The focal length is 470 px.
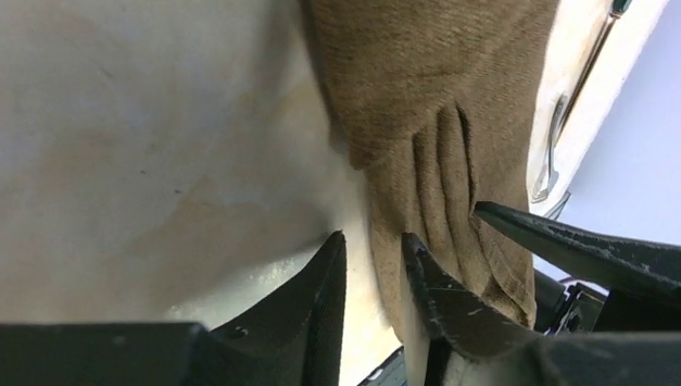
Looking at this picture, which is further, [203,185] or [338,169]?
[338,169]

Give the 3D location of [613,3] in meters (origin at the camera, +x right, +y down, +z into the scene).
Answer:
(0.191, -0.133, 0.311)

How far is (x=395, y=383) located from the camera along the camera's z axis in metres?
0.345

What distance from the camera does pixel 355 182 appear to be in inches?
5.73

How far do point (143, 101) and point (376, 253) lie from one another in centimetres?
12.2

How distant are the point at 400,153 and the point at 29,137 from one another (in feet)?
0.289

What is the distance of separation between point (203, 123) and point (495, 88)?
0.324 ft

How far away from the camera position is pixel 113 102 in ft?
0.236

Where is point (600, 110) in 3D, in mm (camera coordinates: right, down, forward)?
(322, -102, 555)

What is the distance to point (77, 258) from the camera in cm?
8.1

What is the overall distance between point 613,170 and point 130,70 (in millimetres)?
781

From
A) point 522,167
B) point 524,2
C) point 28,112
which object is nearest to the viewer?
point 28,112

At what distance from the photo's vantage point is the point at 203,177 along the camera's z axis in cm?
9.4

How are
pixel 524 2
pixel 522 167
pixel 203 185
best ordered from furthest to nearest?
1. pixel 522 167
2. pixel 524 2
3. pixel 203 185

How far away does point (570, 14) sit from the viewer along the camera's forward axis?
243 millimetres

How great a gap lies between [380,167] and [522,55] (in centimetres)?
6.2

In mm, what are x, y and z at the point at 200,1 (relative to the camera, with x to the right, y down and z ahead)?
(-22, -30, 74)

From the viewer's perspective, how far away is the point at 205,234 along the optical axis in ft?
0.339

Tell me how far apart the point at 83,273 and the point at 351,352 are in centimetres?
16.8

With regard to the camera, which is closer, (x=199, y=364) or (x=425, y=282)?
(x=199, y=364)

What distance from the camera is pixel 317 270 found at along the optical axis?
112 mm

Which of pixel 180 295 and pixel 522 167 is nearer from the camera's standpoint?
pixel 180 295

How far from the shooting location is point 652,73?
641mm
